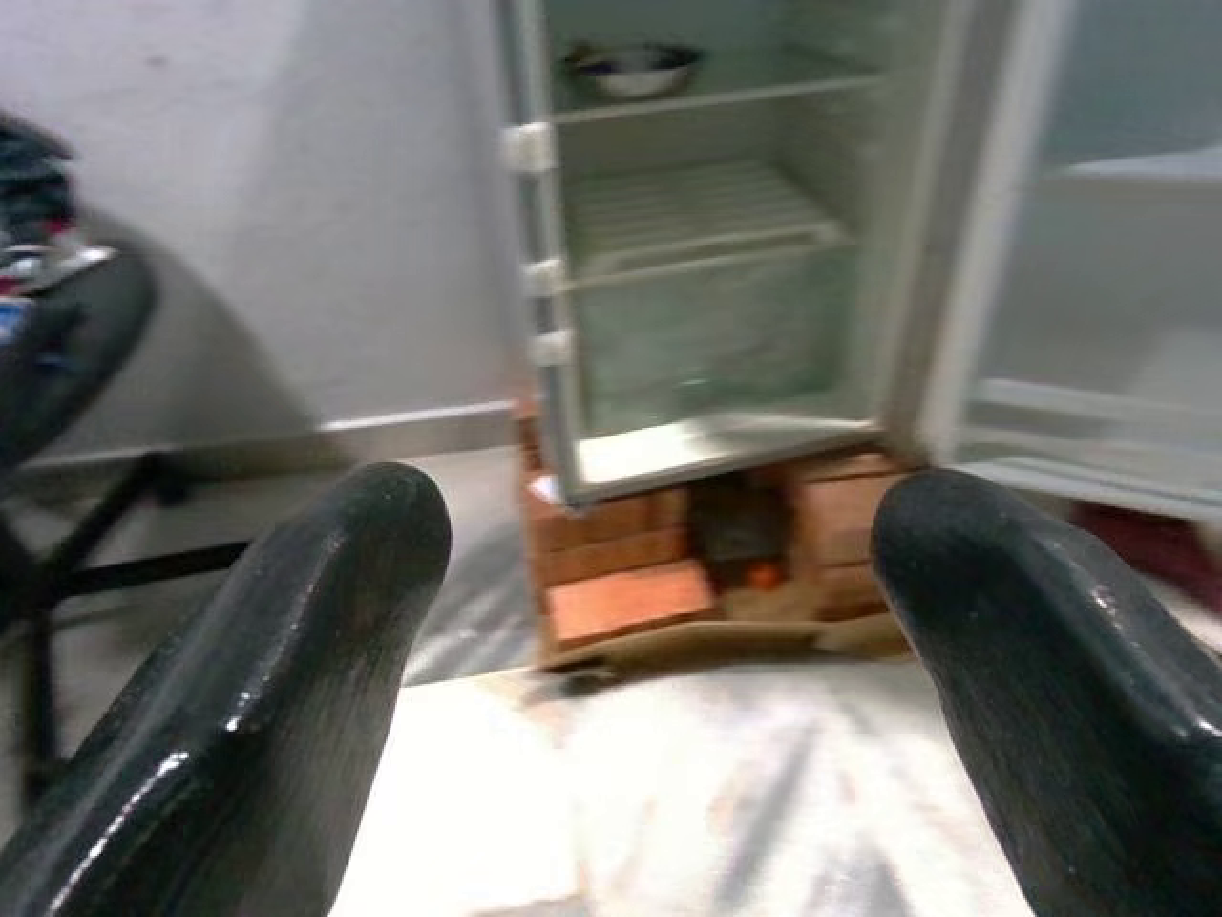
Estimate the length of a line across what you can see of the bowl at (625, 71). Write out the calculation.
Real size ≈ 12.7 cm
Endpoints: (569, 71), (694, 71)
Size in the image = 694 - 569 = 125 px
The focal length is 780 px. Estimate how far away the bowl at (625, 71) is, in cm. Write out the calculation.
Distance from the camera = focal length · real size / size in the image = 780 · 12.7 / 125 = 79.2 cm
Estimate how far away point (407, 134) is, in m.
1.034
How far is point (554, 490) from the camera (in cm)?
93.2
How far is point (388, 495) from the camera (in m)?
0.088
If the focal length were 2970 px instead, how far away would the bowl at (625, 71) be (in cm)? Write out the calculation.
Distance from the camera = focal length · real size / size in the image = 2970 · 12.7 / 125 = 301.8 cm
